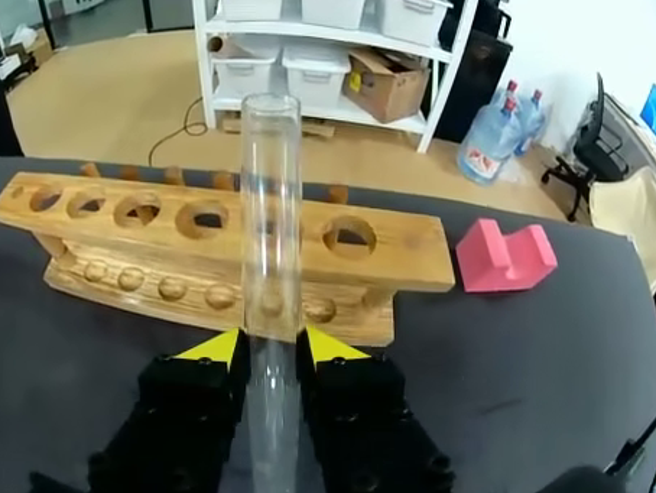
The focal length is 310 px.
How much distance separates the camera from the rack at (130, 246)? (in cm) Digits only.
10.3

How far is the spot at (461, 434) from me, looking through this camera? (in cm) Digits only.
15.9

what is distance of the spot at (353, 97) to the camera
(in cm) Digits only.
140.1

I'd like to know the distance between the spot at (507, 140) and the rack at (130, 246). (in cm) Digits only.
158.8

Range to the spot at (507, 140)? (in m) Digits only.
1.251

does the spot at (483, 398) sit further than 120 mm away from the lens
Yes.

